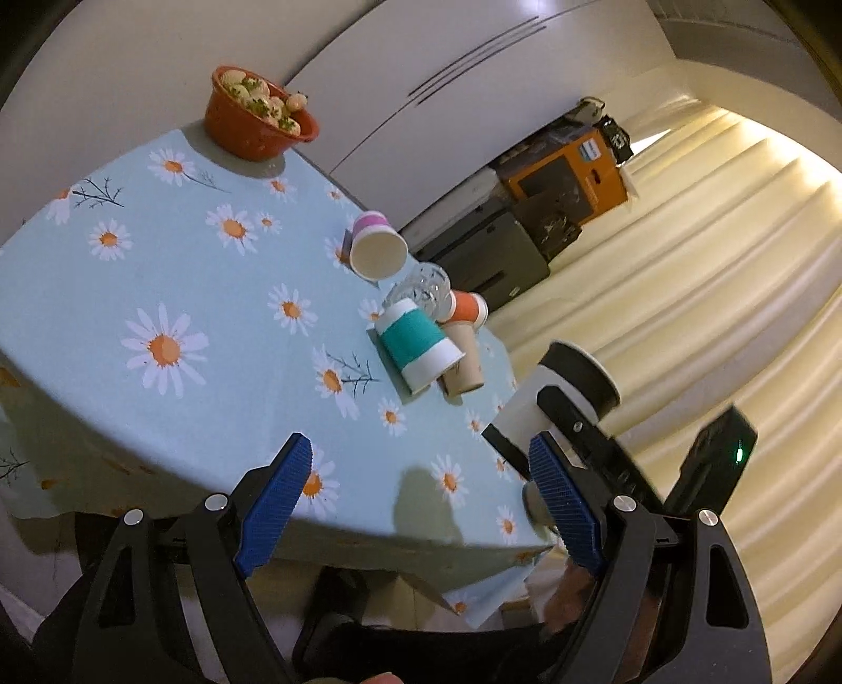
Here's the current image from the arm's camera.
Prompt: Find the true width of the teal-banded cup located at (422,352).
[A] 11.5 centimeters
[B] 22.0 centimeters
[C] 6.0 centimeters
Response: C

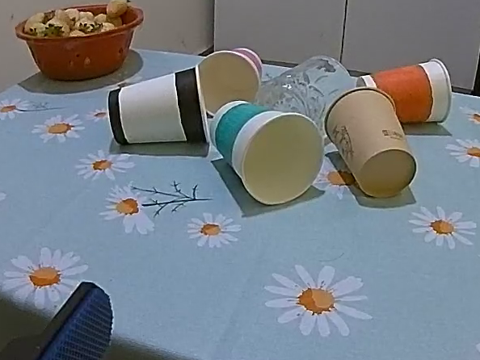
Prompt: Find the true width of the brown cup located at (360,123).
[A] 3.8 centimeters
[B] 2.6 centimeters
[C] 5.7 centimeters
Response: C

